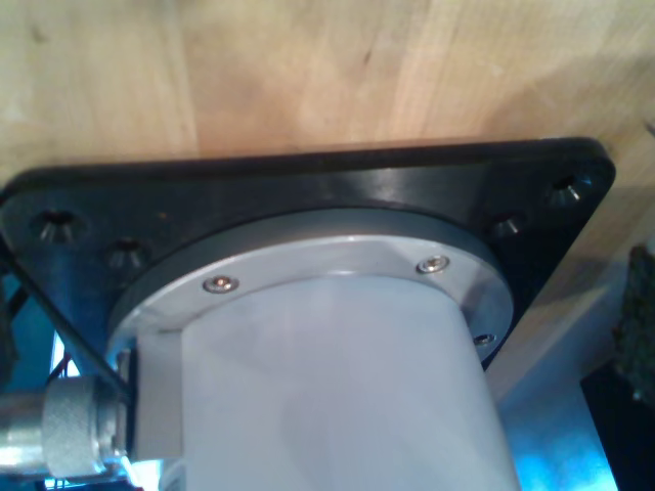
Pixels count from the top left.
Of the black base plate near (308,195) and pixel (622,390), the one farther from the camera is pixel (622,390).
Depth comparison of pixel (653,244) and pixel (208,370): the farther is pixel (653,244).
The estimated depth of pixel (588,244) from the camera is 18.5 cm.
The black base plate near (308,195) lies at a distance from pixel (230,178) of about 1.8 cm.
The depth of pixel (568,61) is 12.5 cm.
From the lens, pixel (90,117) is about 11.8 cm away.
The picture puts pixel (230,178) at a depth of 12.8 cm.
